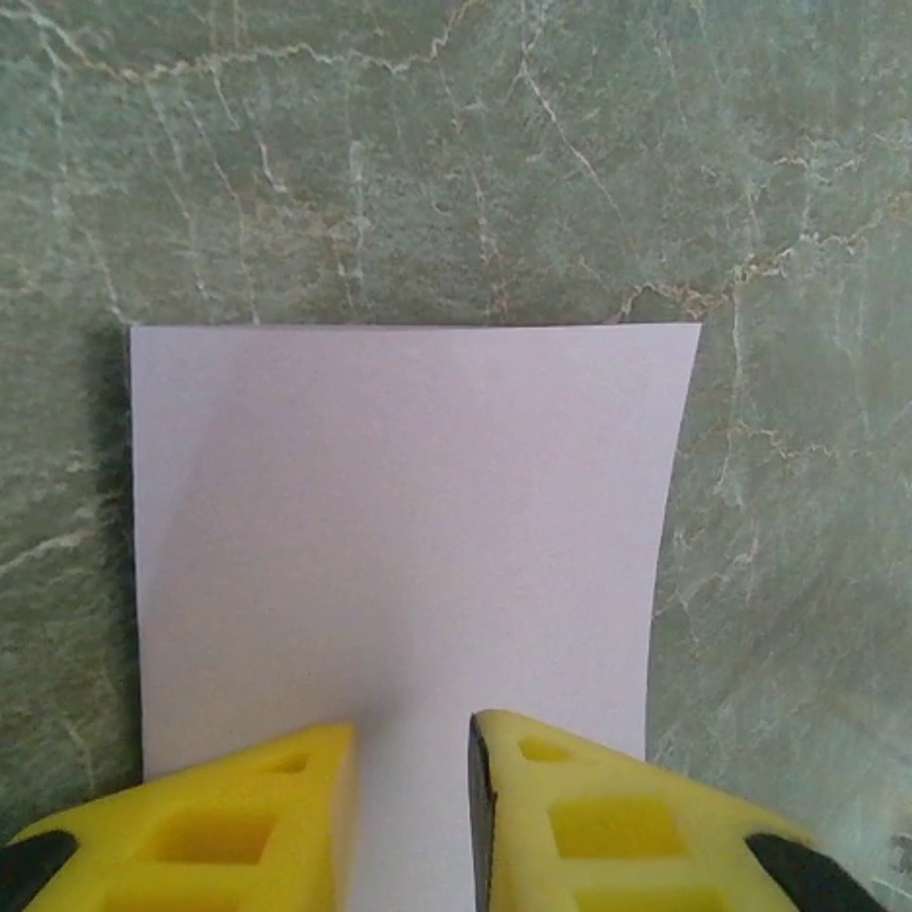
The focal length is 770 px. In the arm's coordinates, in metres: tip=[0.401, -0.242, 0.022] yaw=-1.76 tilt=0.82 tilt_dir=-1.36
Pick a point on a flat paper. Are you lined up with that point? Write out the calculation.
Flat paper: pixel (408, 525)
Spot straight below the gripper: (376, 736)
Gap right in the image ≈ 0.006 m
Gap up in the image ≈ 0.028 m
Image right, in the arm's axes = (cos(yaw), sin(yaw)) = (cos(-1.76), sin(-1.76)) = (-0.188, -0.982)
Image up, in the arm's axes = (-sin(yaw), cos(yaw)) = (0.982, -0.188)
Move = gap right * image right + gap up * image up = 0.006 * (-0.188, -0.982) + 0.028 * (0.982, -0.188) = (0.026, -0.011) m
Target = tip + move = (0.401, -0.242) + (0.026, -0.011) = (0.427, -0.253) m
Length of the move = sqrt(0.026^2 + (-0.011)^2) = 0.028 m
Lined up (within 0.02 m)? 0.028 >= 0.02, so no
